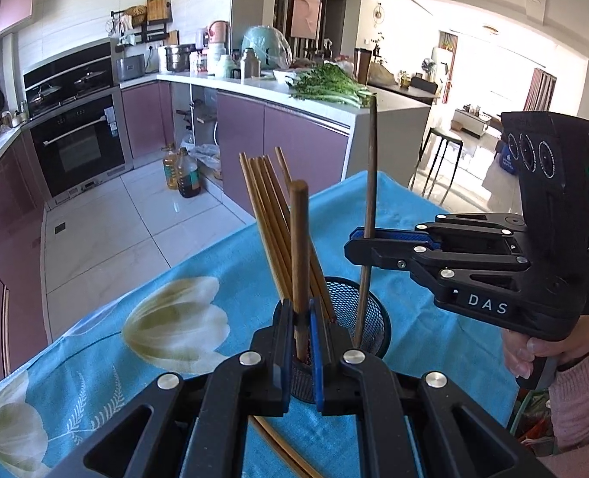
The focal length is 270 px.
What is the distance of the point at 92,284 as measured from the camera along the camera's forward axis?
3.674 feet

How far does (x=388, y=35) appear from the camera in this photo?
3526 mm

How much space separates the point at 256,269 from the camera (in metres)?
0.347

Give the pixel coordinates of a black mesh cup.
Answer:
[376,317]

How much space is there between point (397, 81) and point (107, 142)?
3.005 metres

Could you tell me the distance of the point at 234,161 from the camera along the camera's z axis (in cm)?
133.2

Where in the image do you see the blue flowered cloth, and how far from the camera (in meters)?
(166, 304), 0.284 meters

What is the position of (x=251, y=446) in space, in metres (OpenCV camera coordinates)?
(-0.041, 0.194, 0.190)

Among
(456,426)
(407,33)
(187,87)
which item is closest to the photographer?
(456,426)

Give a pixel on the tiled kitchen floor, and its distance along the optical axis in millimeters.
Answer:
(123, 227), 1457 millimeters

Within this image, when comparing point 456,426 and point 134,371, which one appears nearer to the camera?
point 456,426

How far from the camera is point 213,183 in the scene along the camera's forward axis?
168.2 cm

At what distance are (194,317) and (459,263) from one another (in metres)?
0.275

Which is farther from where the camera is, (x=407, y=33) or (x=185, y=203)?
(x=407, y=33)

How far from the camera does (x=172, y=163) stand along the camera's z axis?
1.642 m

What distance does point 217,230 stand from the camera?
1.507 m

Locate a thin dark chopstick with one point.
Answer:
[371, 166]

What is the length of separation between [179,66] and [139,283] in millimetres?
1548

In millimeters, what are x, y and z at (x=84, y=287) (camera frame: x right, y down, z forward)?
(-1137, 264, 1096)

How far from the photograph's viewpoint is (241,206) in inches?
58.51

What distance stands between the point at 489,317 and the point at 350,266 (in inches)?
10.57
